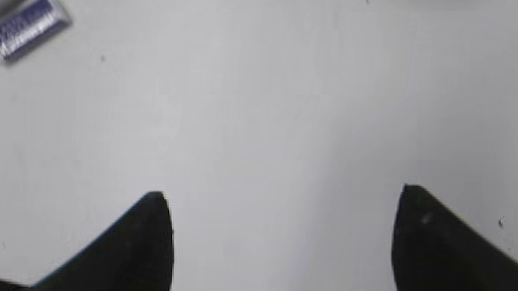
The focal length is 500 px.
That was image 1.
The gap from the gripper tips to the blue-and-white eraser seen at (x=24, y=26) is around 24 cm.
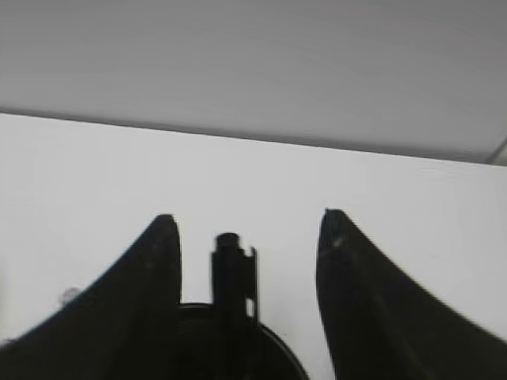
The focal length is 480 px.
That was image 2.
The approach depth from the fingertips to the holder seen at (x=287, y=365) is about 1 cm.
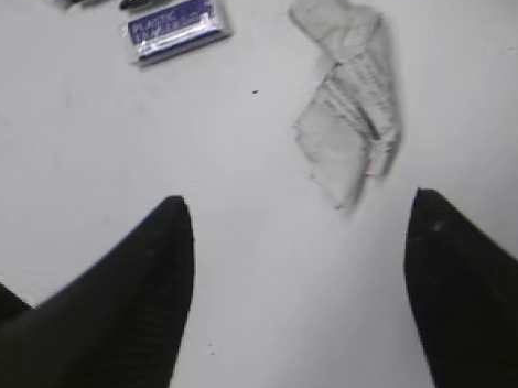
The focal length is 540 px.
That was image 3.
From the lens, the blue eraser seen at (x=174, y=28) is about 25 cm away.
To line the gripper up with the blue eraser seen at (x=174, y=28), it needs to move 6 cm left.
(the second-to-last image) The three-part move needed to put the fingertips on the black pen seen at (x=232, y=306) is 1 cm left, 3 cm down and 1 cm forward.
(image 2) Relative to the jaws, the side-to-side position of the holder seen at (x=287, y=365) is 1 cm right.
